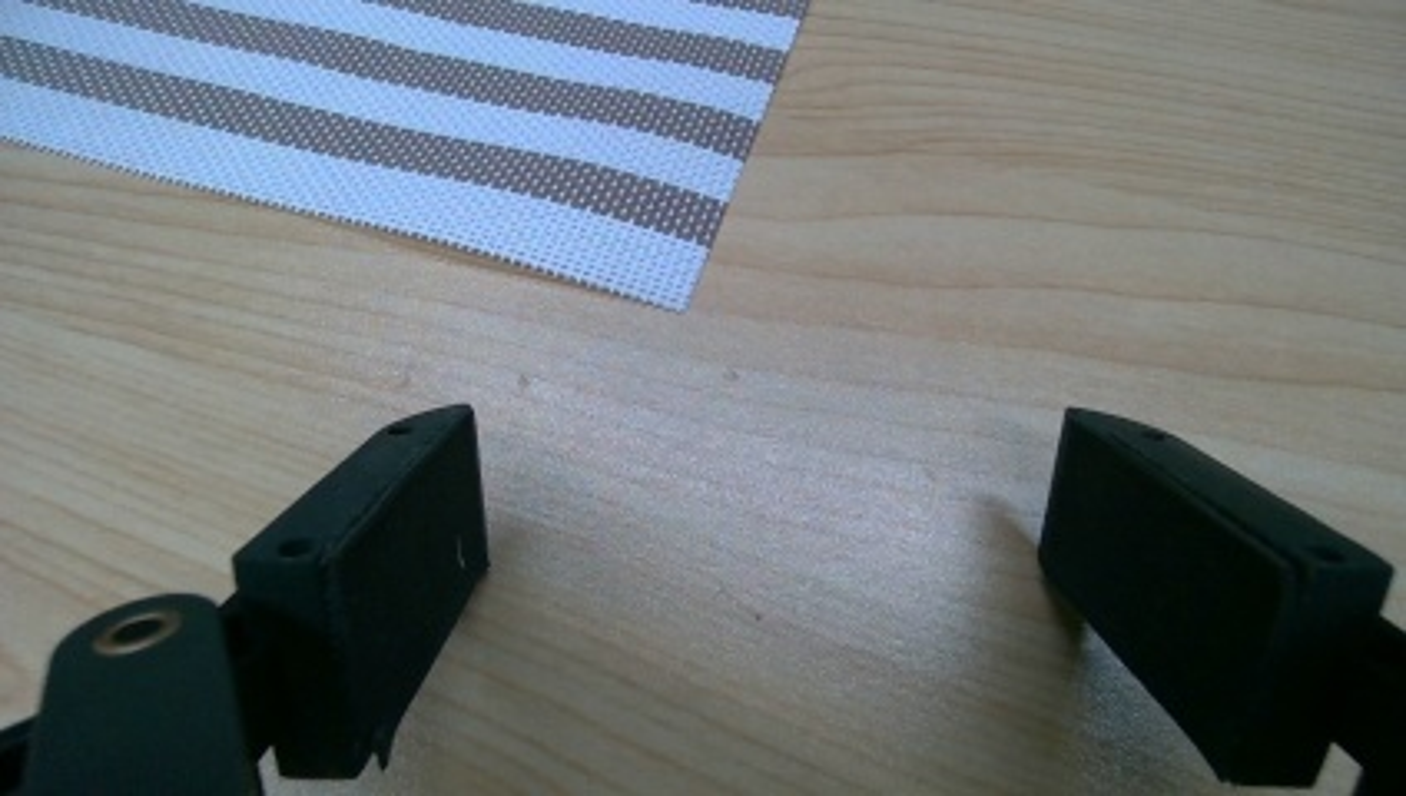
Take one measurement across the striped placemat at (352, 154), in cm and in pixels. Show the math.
True size ~ 13.2 cm
Endpoints: (71, 154), (744, 154)
Size in the image = 744 - 71 = 673 px
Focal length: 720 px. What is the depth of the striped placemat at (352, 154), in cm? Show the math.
Depth = focal length * true size / size in the image = 720 * 13.2 / 673 = 14.1 cm
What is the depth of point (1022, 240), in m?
0.13
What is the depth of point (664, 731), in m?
0.09
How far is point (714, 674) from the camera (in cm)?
9.4
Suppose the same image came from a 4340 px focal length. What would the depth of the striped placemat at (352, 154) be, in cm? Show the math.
Depth = focal length * true size / size in the image = 4340 * 13.2 / 673 = 85.1 cm
